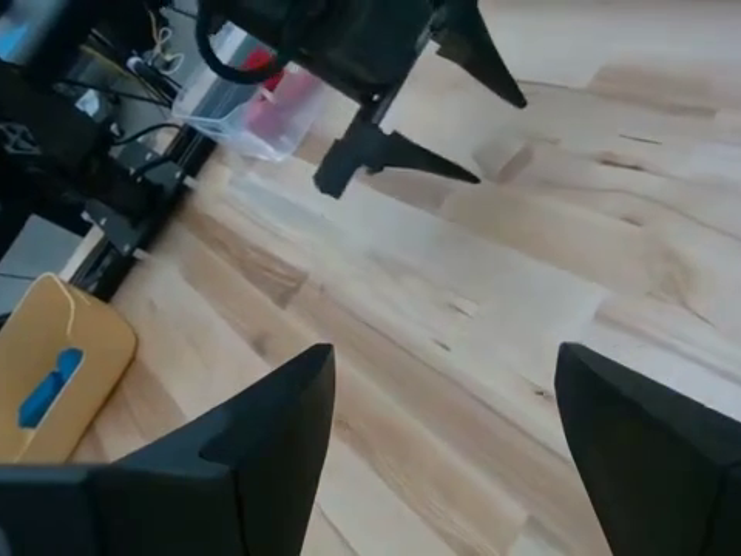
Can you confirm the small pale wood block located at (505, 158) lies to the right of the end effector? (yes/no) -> Yes.
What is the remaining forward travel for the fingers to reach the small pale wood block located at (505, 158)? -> About 11.5 in.
